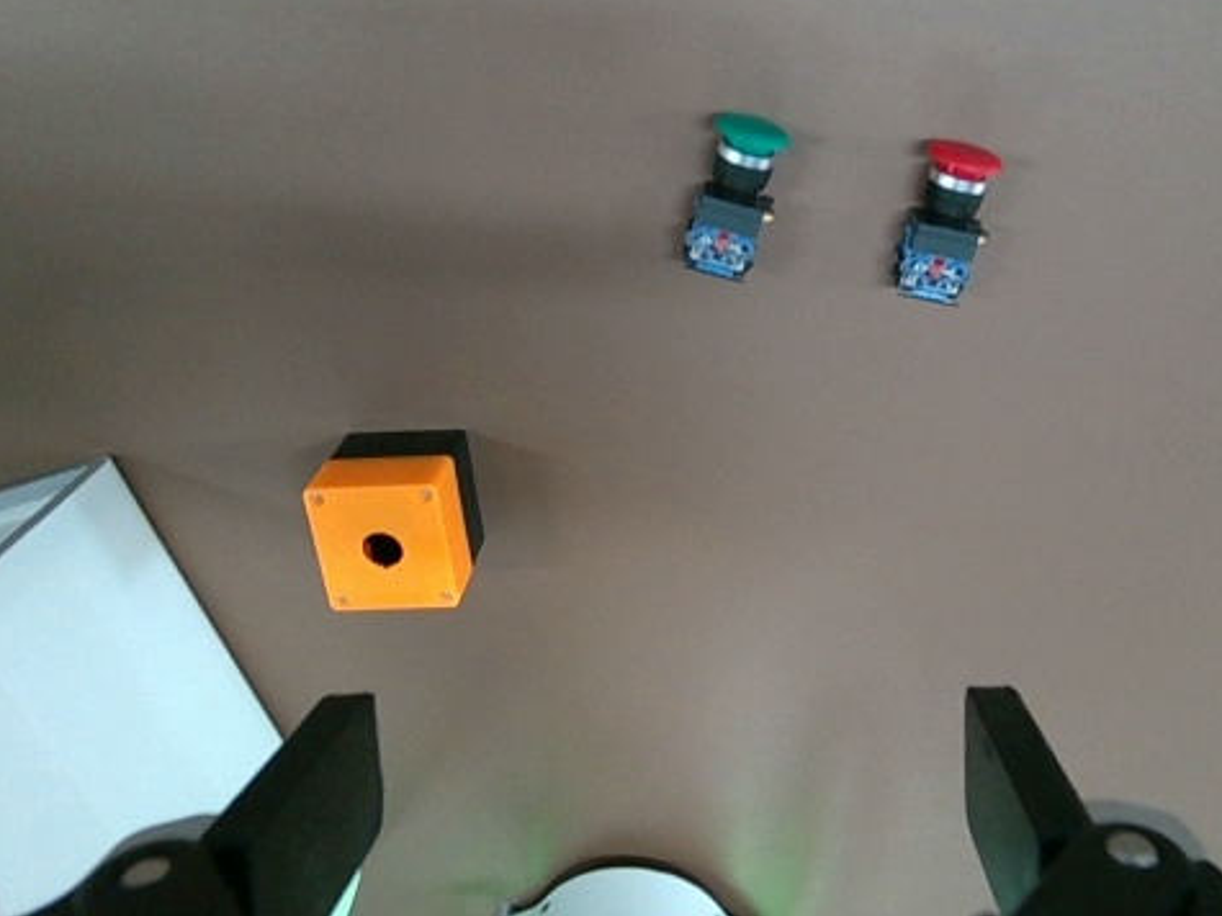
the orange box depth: 0.526 m
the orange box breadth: 0.093 m
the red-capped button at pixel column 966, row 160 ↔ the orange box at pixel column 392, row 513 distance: 0.347 m
